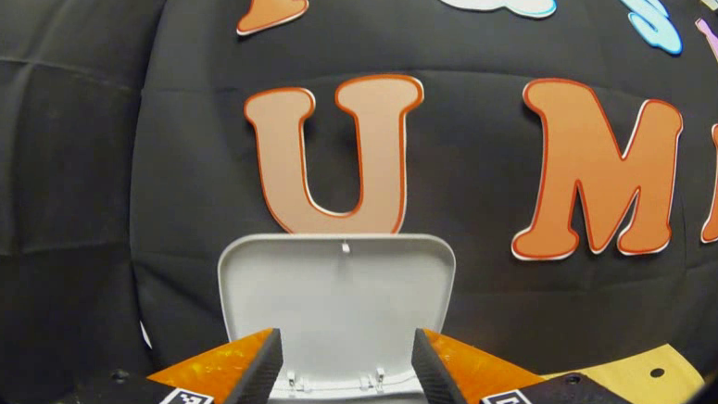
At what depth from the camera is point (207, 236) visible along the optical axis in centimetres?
57.0

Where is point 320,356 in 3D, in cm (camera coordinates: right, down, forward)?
(-3.8, 18.3, 26.8)

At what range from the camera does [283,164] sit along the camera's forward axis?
547mm

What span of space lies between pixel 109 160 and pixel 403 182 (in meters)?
0.639

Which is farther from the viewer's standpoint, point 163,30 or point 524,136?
point 163,30

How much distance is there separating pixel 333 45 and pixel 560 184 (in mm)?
499

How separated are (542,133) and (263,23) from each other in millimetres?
635

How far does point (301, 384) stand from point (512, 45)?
0.648 m

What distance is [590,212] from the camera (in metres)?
0.387

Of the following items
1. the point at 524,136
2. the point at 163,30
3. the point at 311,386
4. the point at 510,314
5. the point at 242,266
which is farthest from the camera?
the point at 163,30

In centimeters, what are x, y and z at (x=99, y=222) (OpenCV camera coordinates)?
(-56.7, 6.2, 46.5)

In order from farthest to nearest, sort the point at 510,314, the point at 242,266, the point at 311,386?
the point at 510,314 → the point at 311,386 → the point at 242,266

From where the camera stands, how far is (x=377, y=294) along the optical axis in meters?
0.265

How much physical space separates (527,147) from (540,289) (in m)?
0.285

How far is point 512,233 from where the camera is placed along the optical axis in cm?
44.3

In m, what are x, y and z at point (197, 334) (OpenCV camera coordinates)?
(-0.398, 0.384, 0.597)

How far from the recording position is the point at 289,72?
0.526 m

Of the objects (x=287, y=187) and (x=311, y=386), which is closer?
(x=311, y=386)

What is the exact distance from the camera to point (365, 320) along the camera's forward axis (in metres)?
0.269

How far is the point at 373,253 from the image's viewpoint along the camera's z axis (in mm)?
255

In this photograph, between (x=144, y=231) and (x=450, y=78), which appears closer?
(x=450, y=78)

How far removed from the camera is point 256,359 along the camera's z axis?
0.357 ft

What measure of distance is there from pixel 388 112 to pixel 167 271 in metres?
0.617
